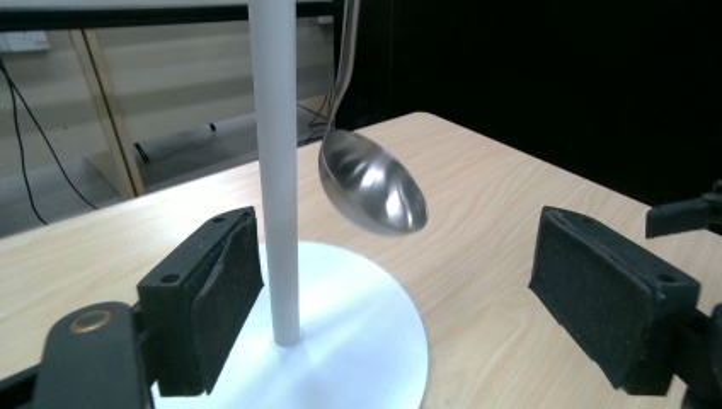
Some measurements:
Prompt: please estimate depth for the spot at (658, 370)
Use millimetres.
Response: 66 millimetres

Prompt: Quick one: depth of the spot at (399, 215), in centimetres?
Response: 19.7 centimetres

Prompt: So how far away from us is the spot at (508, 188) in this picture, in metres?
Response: 0.493 metres

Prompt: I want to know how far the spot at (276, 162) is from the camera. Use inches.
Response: 7.1 inches

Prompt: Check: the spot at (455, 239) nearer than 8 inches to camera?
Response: no

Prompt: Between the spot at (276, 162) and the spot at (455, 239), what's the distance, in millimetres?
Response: 267 millimetres

